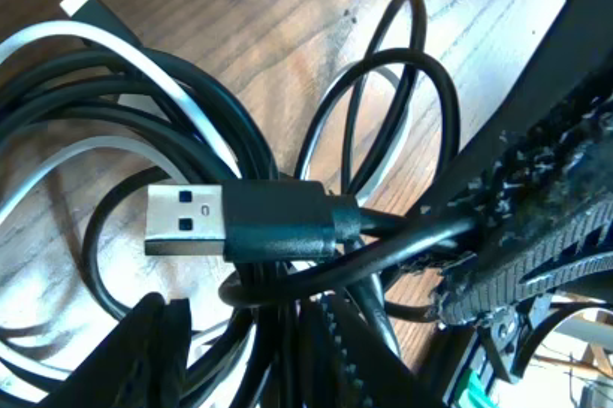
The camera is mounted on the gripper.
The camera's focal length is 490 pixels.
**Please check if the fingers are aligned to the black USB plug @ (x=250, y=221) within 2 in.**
yes

